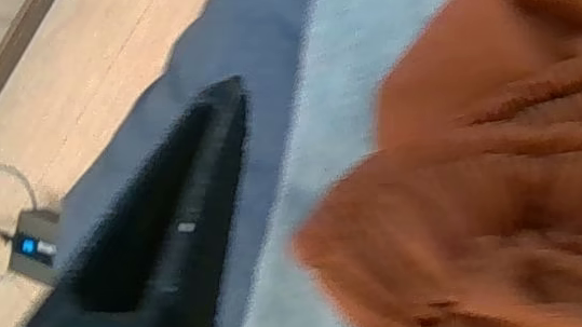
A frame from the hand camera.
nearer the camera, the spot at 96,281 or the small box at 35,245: The spot at 96,281.
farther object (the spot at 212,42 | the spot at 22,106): The spot at 22,106.
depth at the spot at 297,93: 320 millimetres.
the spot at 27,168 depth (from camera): 1364 millimetres.
